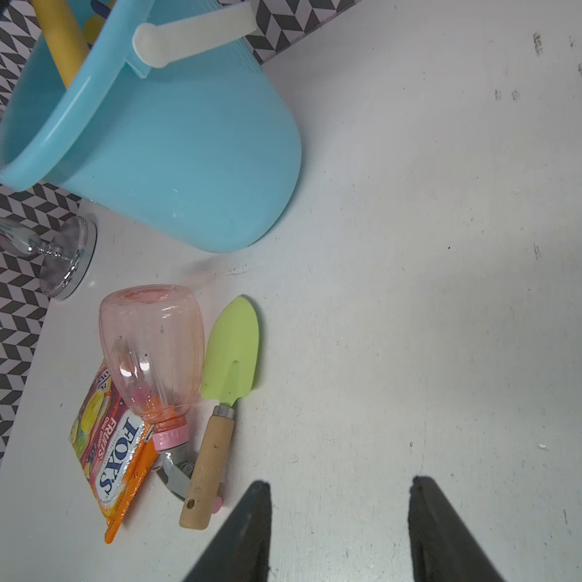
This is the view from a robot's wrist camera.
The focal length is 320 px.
What advance is still needed to bring the fingertips level with the candy bag at pixel [112, 454]? [centimeters] Reply in plain English. 16.8 cm from the fingertips.
Tell me which way, left or right, the TCP should go for the candy bag at pixel [112, 454]. Reply in plain English. Left for the candy bag at pixel [112, 454].
